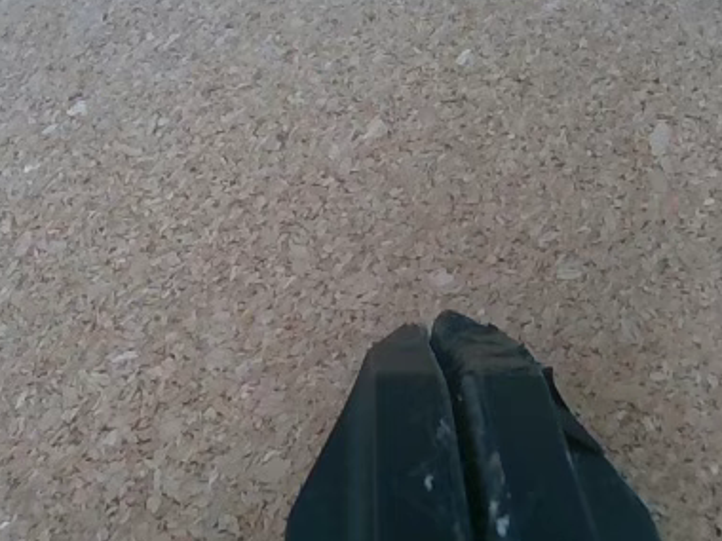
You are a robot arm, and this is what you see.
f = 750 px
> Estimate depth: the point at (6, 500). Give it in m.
0.103 meters from the camera.
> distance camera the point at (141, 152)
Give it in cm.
It's roughly 14.2 centimeters from the lens.
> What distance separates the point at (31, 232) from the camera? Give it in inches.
5.2 inches.
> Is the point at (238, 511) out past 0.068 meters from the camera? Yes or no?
Yes
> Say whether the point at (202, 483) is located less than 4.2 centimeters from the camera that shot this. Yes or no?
No
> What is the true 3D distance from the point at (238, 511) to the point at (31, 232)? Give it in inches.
Close to 2.6 inches.
